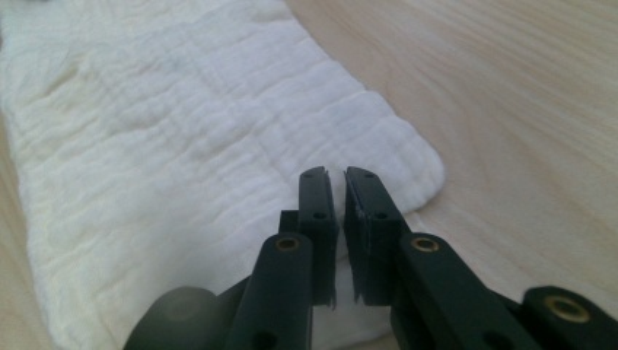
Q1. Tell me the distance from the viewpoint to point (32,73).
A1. 20.5 cm

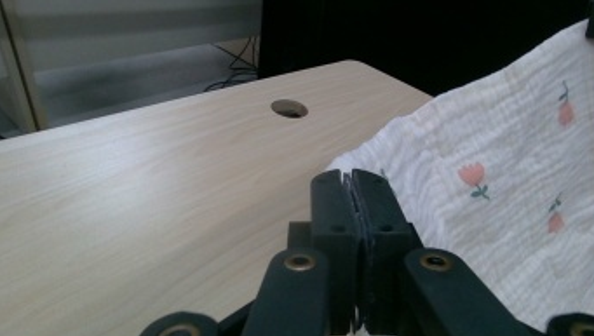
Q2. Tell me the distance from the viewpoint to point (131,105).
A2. 159.1 cm

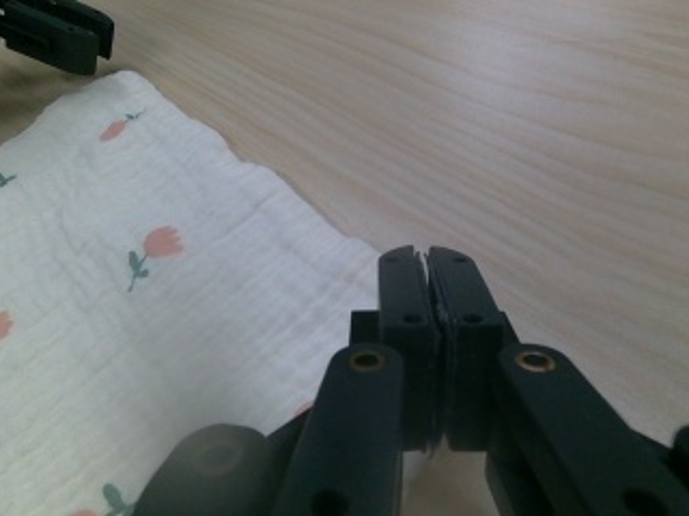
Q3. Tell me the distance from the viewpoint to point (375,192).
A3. 17.6 cm

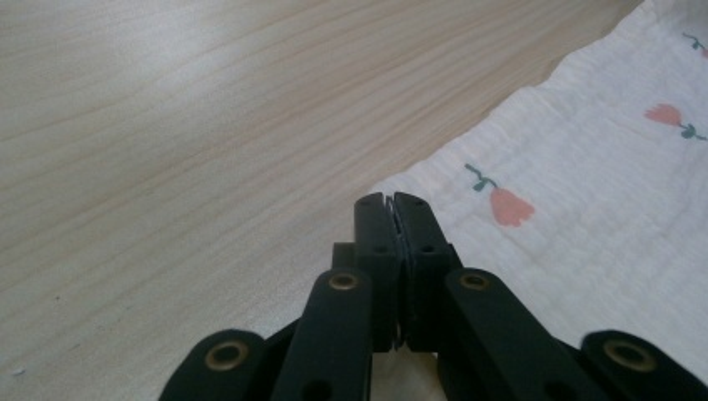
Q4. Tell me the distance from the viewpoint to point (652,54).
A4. 20.2 cm

